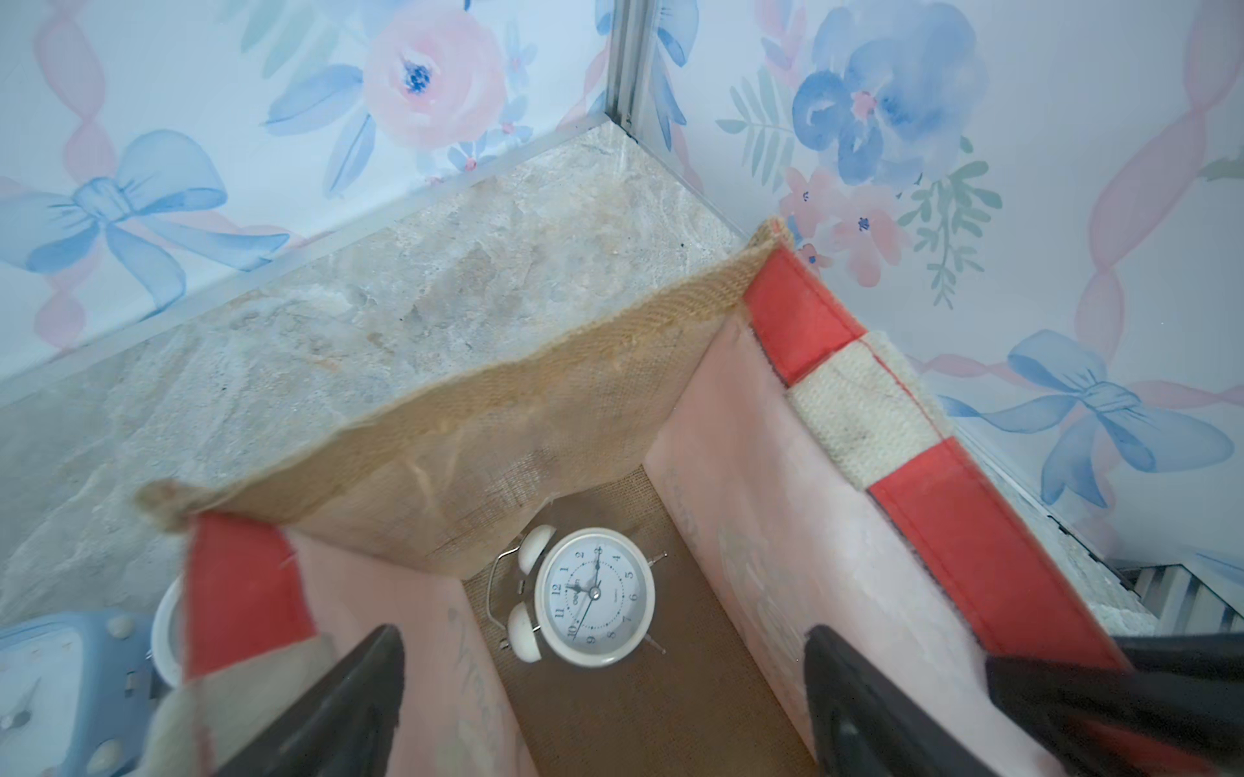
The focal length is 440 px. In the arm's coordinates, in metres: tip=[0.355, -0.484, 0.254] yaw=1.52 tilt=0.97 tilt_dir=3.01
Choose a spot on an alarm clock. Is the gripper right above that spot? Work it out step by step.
Alarm clock: pixel (595, 595)
Going straight down, the gripper lands at: (576, 644)
Gap right in the picture: about 0.011 m
Gap up in the picture: about 0.025 m
Picture right, in the arm's axes = (cos(yaw), sin(yaw)) = (cos(1.52), sin(1.52)) = (0.051, 0.999)
Picture up, in the arm's axes = (-sin(yaw), cos(yaw)) = (-0.999, 0.051)
Move = gap right * picture right + gap up * picture up = 0.011 * (0.051, 0.999) + 0.025 * (-0.999, 0.051) = (-0.024, 0.012) m
New position = tip + move = (0.355, -0.484) + (-0.024, 0.012) = (0.331, -0.472) m
Distance to move = sqrt((-0.024)^2 + 0.012^2) = 0.027 m
Lined up (within 0.02 m)? 0.027 >= 0.02, so no
